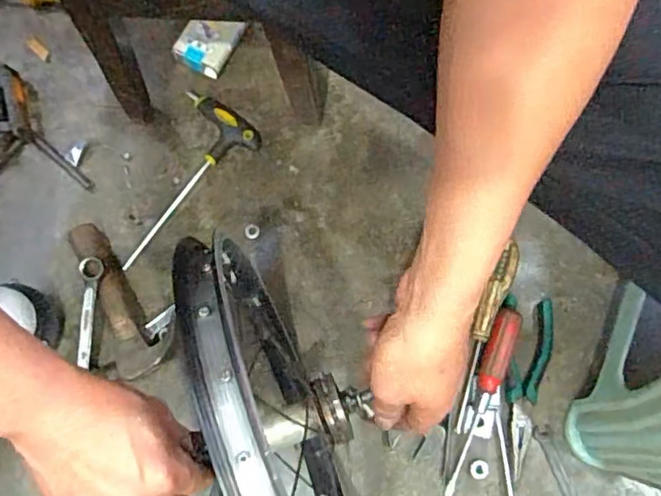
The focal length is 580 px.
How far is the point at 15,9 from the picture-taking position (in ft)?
2.39

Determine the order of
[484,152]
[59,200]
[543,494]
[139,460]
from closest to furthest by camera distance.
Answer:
[484,152]
[139,460]
[543,494]
[59,200]

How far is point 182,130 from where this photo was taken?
26.36 inches

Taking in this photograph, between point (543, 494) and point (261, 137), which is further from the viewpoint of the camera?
point (261, 137)

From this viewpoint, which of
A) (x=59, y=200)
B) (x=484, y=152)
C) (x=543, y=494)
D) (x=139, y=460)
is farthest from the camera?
(x=59, y=200)

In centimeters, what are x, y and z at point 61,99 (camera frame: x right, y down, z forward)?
(-30.9, -16.9, 69.8)

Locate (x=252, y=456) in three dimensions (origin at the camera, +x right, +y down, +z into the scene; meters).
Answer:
(-0.039, 0.107, 0.287)

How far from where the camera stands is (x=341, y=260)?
624mm

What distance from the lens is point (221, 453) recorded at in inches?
11.24

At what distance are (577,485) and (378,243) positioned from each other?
0.32 meters

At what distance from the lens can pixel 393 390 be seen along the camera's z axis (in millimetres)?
363

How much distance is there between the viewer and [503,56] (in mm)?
272

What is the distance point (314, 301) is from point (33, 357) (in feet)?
1.06

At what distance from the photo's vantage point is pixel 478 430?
562 mm

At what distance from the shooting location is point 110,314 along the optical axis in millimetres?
599

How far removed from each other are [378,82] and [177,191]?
0.34 metres

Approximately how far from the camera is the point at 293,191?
647 millimetres

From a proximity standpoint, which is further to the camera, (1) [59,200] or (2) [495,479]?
(1) [59,200]

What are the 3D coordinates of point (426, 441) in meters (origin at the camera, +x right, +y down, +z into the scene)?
(0.097, 0.194, 0.557)

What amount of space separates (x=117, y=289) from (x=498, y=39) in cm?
47.0

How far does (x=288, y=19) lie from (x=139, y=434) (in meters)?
0.27

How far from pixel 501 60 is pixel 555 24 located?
0.03 meters

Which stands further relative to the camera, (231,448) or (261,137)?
(261,137)
